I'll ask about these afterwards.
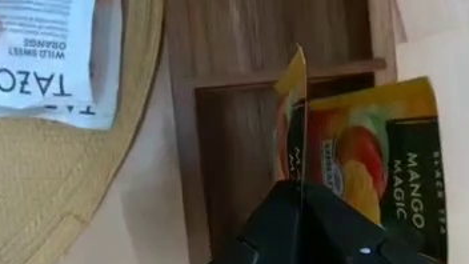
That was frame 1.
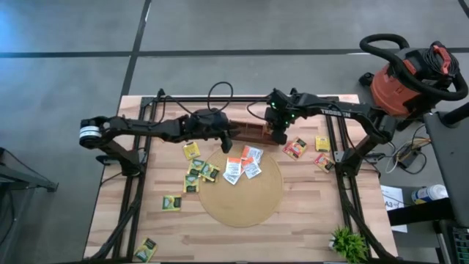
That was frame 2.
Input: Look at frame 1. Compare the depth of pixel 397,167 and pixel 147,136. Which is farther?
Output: It would be pixel 147,136.
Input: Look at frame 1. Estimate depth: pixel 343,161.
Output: It's roughly 14.8 centimeters from the lens.
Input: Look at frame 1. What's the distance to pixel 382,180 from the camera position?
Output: Its depth is about 13.2 centimeters.
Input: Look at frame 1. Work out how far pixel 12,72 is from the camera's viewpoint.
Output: Roughly 19.0 centimeters from the viewpoint.
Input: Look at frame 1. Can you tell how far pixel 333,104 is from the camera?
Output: That's 15.3 centimeters.
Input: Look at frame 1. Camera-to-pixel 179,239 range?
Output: That's 20.2 centimeters.
